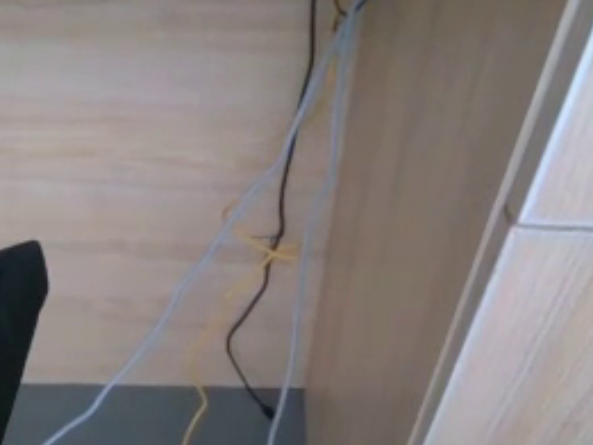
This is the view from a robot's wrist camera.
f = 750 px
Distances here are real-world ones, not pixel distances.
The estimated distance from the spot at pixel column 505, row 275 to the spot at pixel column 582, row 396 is 12 centimeters.
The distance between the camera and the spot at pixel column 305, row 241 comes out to 104 centimeters.
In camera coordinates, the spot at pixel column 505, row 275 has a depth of 39 centimeters.
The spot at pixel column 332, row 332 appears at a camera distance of 92 centimeters.
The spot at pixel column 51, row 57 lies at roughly 87 centimeters from the camera.
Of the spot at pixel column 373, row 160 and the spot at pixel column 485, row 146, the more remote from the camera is the spot at pixel column 373, row 160.
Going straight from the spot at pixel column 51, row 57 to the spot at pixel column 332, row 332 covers 45 centimeters.
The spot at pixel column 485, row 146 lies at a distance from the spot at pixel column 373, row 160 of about 32 centimeters.
